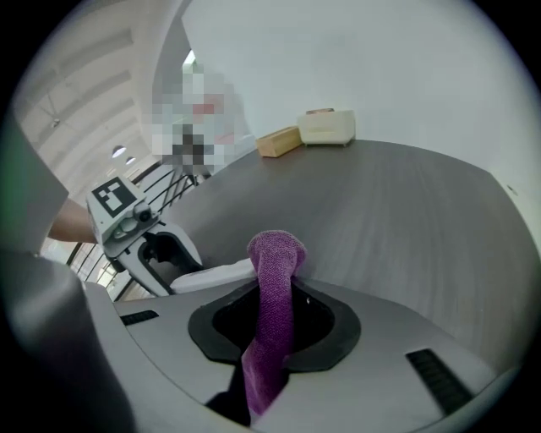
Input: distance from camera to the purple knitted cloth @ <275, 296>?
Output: Close to 8.3 cm.
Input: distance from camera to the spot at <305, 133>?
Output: Close to 46.8 cm.
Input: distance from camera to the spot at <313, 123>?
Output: Close to 41.7 cm.
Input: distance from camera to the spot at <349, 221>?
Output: Close to 18.4 cm.
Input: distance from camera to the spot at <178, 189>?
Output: Close to 221.3 cm.
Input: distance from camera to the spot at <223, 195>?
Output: Close to 37.6 cm.
